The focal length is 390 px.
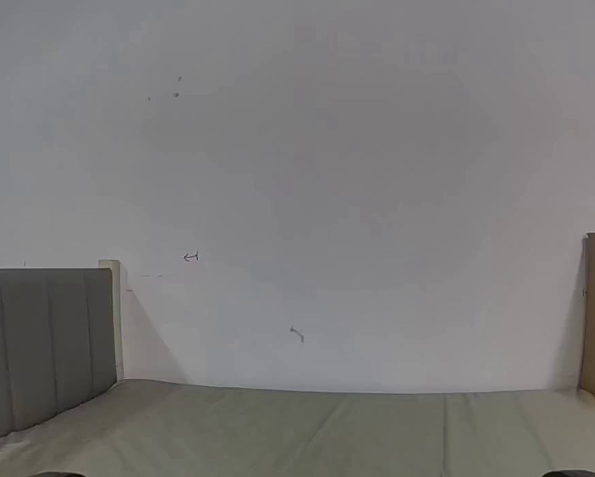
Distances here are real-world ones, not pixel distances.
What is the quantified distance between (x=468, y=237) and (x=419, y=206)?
0.17 meters

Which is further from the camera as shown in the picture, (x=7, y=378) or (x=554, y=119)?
(x=554, y=119)

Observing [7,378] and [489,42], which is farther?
[489,42]

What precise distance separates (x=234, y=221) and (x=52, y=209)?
0.73 metres

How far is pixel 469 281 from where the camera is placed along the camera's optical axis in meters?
1.07

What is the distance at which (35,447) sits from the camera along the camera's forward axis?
0.58 meters

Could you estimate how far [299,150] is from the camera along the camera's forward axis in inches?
45.98

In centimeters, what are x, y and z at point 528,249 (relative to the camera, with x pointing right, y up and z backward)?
(70.7, -1.8, -105.4)

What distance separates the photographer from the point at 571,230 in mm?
1038

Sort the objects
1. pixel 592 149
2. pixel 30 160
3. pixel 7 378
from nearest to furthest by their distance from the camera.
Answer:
1. pixel 7 378
2. pixel 592 149
3. pixel 30 160

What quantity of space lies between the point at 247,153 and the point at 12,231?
100.6 cm

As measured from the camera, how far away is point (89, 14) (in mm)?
1337

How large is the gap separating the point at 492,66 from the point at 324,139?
2.045 ft

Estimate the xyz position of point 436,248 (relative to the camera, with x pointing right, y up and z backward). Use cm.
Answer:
(40.8, -2.3, -109.2)

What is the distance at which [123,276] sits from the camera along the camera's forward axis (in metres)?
1.21

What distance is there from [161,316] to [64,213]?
0.55 m

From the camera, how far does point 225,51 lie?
1232 millimetres

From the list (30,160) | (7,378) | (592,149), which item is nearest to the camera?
(7,378)

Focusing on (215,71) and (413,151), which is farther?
(215,71)

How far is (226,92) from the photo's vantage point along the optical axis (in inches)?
47.88

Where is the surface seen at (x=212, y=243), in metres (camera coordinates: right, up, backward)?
(-0.260, -0.014, -1.178)

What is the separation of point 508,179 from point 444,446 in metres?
0.81

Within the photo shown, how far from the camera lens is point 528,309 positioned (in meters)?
1.04
